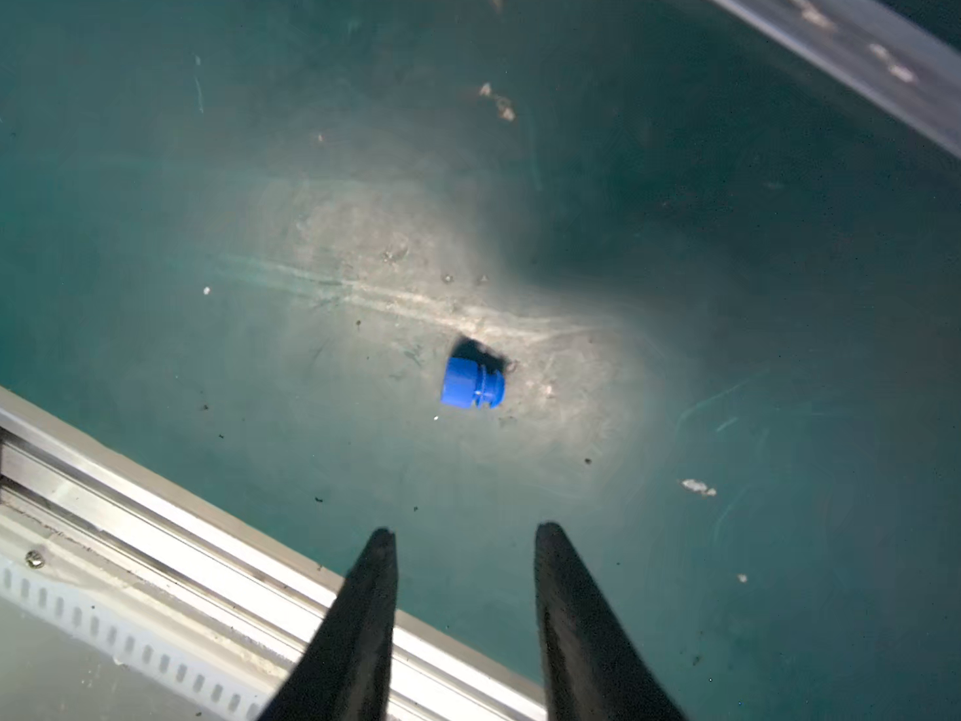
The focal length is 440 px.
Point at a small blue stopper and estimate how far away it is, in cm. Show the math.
Location: (471, 388)
Opposite edges: (443, 379), (503, 392)
Span in the image = √((503 − 443)² + (392 − 379)²) = 61 px
Real span ≈ 2.1 cm
Distance from the camera = focal length × real span / span in the image = 440 × 2.1 / 61 = 15.1 cm
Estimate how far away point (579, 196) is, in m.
0.13
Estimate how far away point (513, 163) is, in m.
0.13
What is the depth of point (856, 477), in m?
0.14
